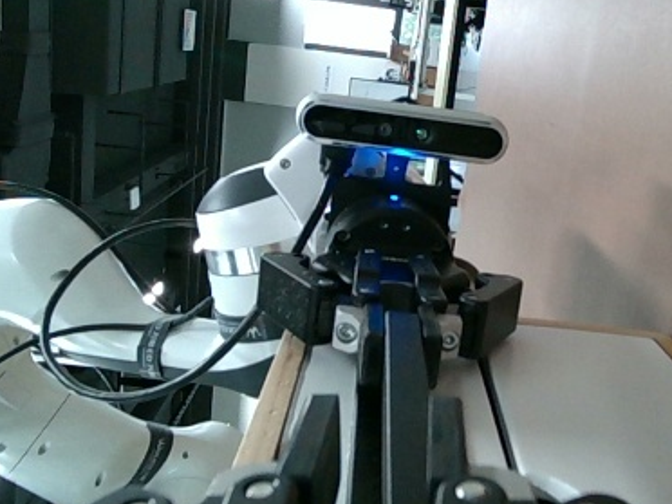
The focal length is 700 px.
Query: Is the spot at pixel column 385, row 494 nearer the camera than the spot at pixel column 158, row 336 is? Reply YES or NO.
Result: YES
Query: Next, the distance between the spot at pixel column 414, row 410 and the spot at pixel column 8, row 255. A rough figure will do.
Result: 484 millimetres
Query: What is the Euclidean distance between the spot at pixel column 385, row 494 and the spot at pixel column 421, row 252? A rough figure will do.
Result: 214 millimetres
Query: Find the distance between the spot at pixel column 212, row 257 and the spot at pixel column 403, row 420. A rough figure will do.
Result: 346 millimetres
Query: Farther one, the spot at pixel column 212, row 257 or the spot at pixel column 414, row 410?
Result: the spot at pixel column 212, row 257
Query: What distance separates the spot at pixel column 421, row 252 from the camera? A rough figure will do.
Result: 363 millimetres
Query: Please report the distance between the lens and the spot at pixel column 8, row 255. A rough figure will do.
Result: 587 millimetres
